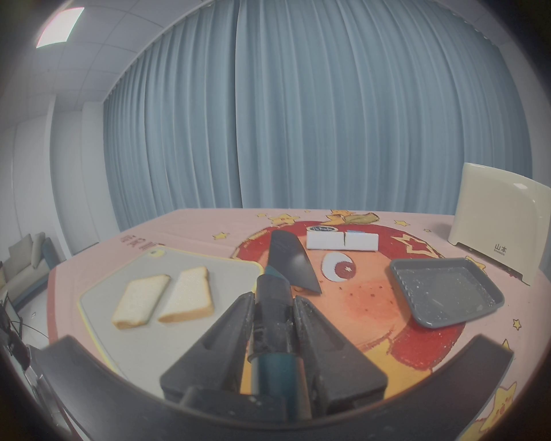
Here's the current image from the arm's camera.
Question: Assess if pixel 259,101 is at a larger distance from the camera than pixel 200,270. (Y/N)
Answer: Y

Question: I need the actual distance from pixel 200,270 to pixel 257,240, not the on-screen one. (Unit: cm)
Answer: 13.0 centimetres

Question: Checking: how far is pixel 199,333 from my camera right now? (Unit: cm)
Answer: 10.5 centimetres

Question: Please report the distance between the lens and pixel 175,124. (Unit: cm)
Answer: 103.3 centimetres

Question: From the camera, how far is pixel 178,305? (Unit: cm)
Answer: 12.4 centimetres

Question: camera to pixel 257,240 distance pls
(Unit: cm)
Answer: 28.7 centimetres

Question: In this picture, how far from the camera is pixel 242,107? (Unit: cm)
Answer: 84.3 centimetres

